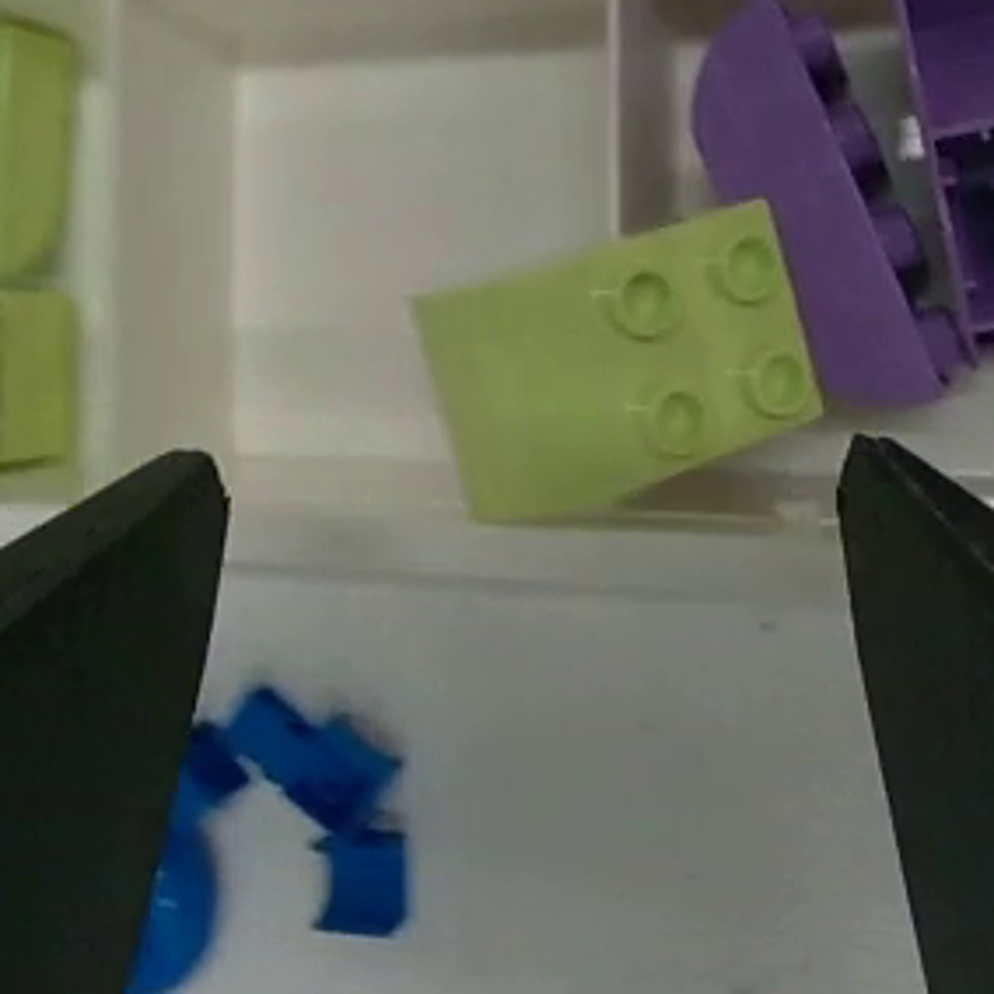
Operator: In which direction, rightward or leftward from the camera, would a sideways sweep of the yellow-green brick at (621, 365) bring it into contact with the blue lego at (365, 901)?
Robot: leftward
Operator: A slot cut to match the width of the white tray at (379, 78) is used for the yellow-green brick at (621, 365). Is the slot too wide or too narrow for it?
Robot: too wide
Operator: If someone claimed the white tray at (379, 78) is larger than the yellow-green brick at (621, 365), would they be in error?
Robot: no
Operator: Horizontally in the camera view, the space between the blue lego at (365, 901) and the yellow-green brick at (621, 365) lies on which side of the yellow-green brick at (621, 365), left or right?
Robot: left
Operator: Reading the image from its top edge downward, does the yellow-green brick at (621, 365) come before the blue lego at (365, 901)?
Robot: yes
